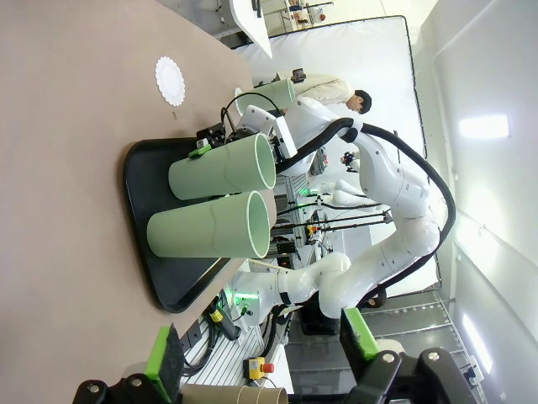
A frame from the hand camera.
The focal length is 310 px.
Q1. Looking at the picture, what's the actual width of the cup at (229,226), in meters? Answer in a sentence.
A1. In reality, the cup at (229,226) is 0.070 m wide.

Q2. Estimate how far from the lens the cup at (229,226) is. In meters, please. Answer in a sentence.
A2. The cup at (229,226) is at a depth of 0.351 m.

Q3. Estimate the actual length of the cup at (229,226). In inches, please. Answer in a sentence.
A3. Lengthwise, the cup at (229,226) comes in at around 6.6 in.

